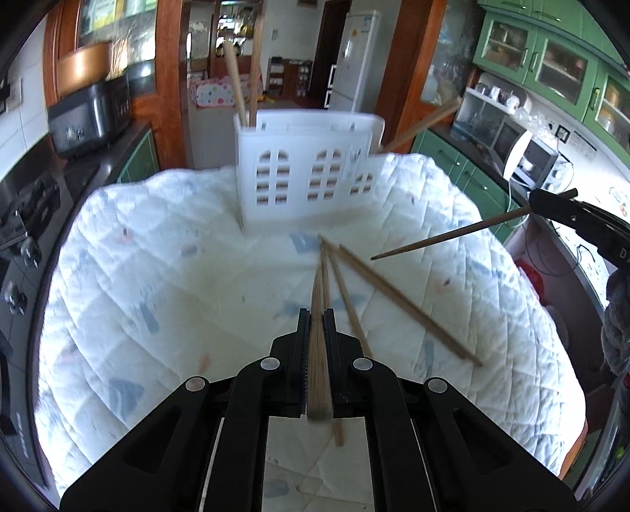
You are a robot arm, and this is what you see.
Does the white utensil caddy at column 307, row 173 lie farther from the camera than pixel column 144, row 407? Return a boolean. true
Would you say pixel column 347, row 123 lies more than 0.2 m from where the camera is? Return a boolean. true
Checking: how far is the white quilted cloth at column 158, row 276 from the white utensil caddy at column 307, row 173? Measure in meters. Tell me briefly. Estimated: 0.213 m.
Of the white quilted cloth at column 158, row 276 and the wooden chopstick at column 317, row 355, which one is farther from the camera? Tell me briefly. The white quilted cloth is the more distant one.
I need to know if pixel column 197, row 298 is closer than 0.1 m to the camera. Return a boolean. false
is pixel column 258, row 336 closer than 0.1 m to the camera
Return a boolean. false
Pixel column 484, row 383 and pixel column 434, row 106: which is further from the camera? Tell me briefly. Pixel column 434, row 106, it's more distant.
